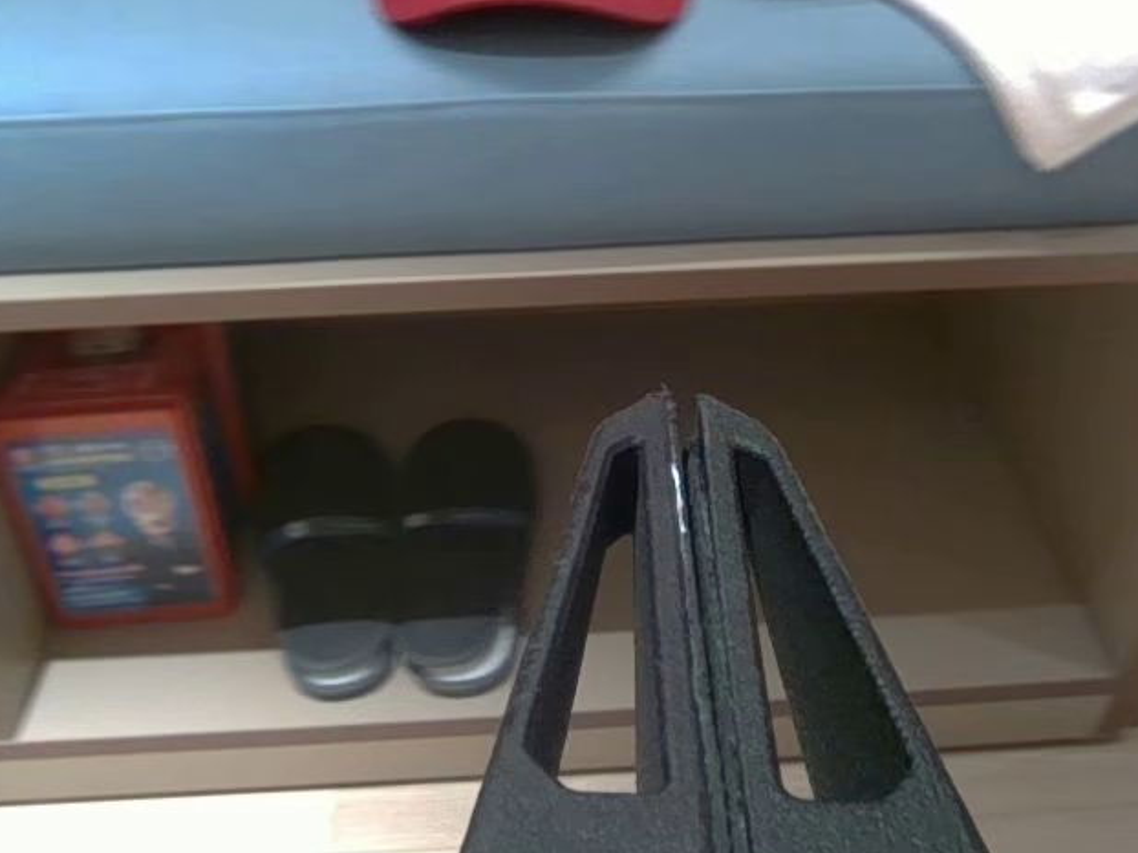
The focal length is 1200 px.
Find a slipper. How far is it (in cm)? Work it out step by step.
Position in the image: (471, 487)
Endpoints: (401, 555), (527, 559)
Span in the image = √((527 - 401)² + (559 - 555)²) = 126 px
Actual span ≈ 9.5 cm
Distance = focal length · actual span / span in the image = 1200 · 9.5 / 126 = 90.5 cm
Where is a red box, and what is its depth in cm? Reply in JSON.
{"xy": [112, 414], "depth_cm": 78.0}
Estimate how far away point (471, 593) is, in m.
0.874
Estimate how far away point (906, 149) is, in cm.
59.9
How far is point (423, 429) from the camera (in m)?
1.057
